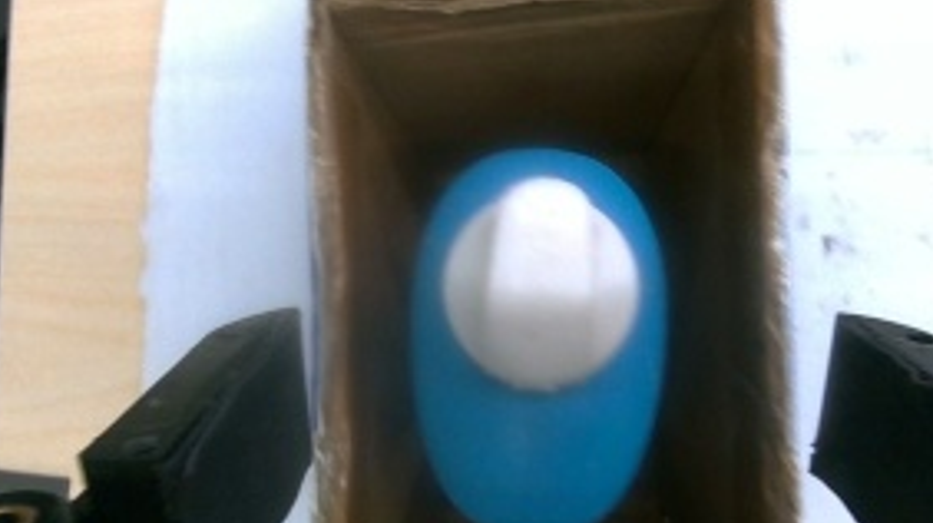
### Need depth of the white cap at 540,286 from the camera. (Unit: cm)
11.2

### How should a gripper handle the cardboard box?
Grip it gently by its outer sides and keep it upright so the walls don't crush and the contents don't spill.

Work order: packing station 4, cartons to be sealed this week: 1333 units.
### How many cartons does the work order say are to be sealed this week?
The work order says 1333 units are to be sealed.

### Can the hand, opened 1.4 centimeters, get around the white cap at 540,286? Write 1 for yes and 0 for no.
0

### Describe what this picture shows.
A blue container with a round white cap sits inside an open cardboard box, with dark gripper fingers on either side.

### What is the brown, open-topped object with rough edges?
It is a cardboard box.

